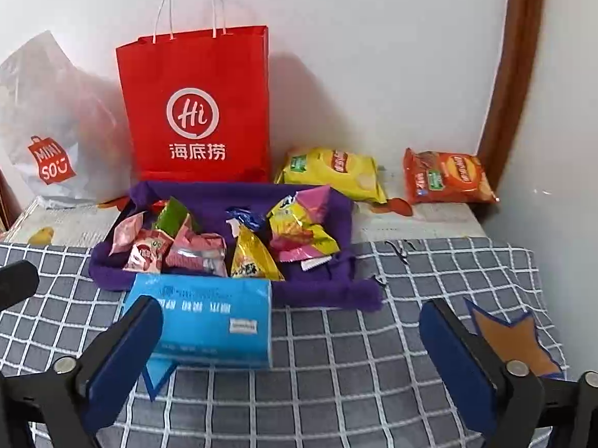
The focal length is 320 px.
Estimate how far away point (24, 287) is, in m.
0.109
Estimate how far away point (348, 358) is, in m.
0.309
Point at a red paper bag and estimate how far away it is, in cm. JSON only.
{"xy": [195, 91], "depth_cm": 41.6}
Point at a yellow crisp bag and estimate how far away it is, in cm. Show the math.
Location: (349, 172)
Opposite edges: (285, 163), (377, 180)
Size in the image = √((377 − 285)² + (180 − 163)²) = 94 px
Physical size ≈ 16.1 cm
Distance from the camera = focal length × physical size ÷ size in the image = 320 × 16.1 ÷ 94 = 54.8 cm
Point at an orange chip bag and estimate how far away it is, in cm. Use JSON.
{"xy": [434, 177], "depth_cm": 53.6}
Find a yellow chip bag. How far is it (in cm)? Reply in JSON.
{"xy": [252, 258], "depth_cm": 36.7}
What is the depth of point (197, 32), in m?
0.438
